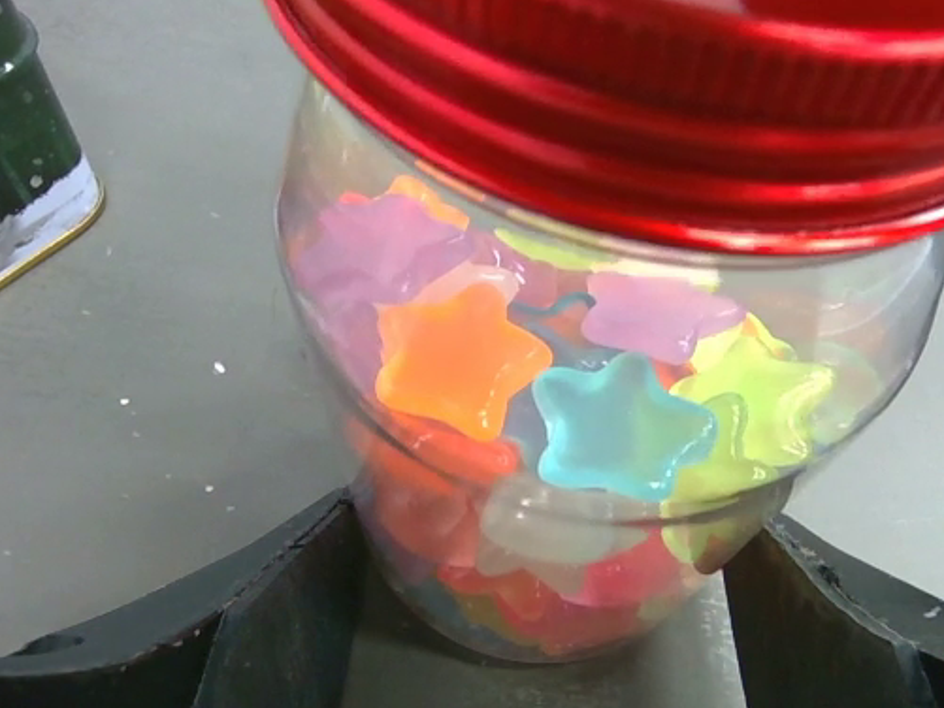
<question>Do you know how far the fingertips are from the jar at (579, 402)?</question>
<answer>~2.8 in</answer>
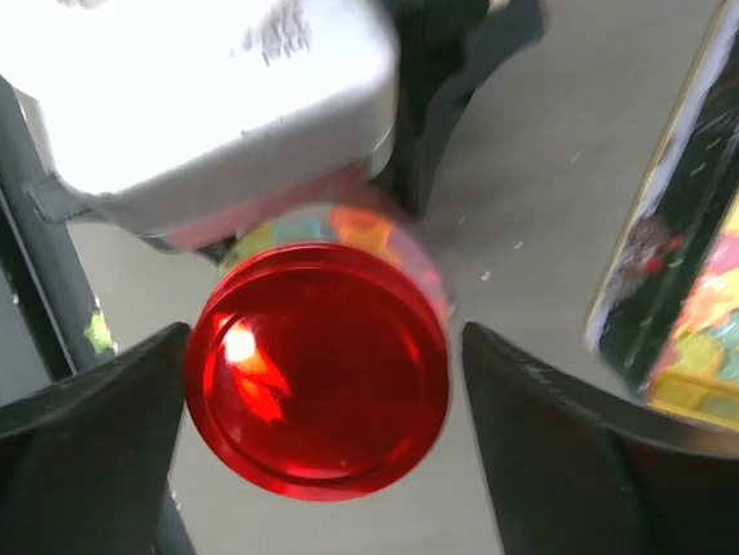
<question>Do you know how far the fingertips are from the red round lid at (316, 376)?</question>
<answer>~1.2 in</answer>
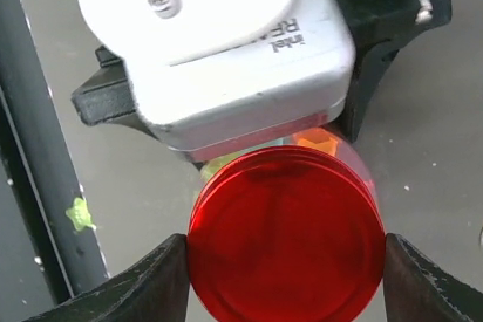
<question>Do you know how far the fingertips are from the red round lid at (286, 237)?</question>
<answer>~0.2 in</answer>
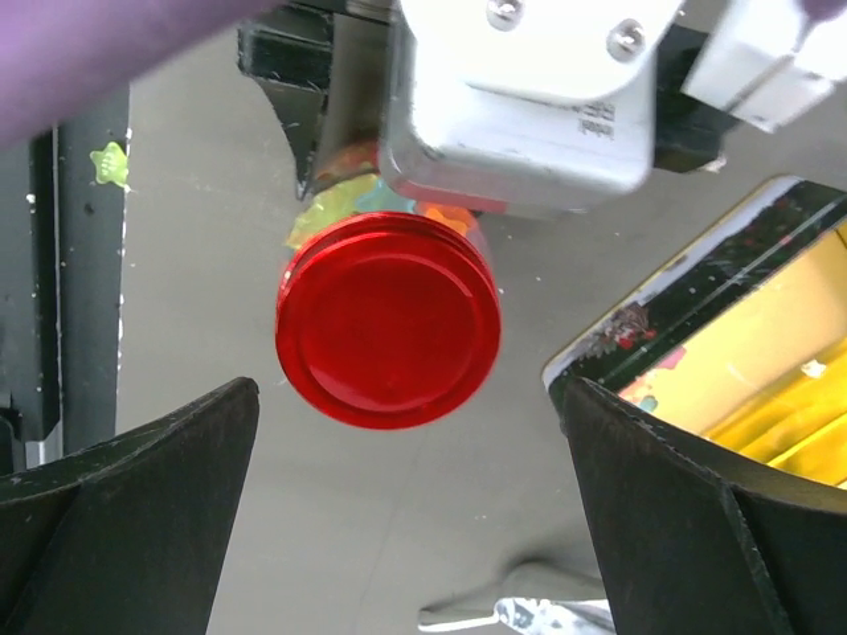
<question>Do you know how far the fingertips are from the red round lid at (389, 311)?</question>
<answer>~1.0 in</answer>
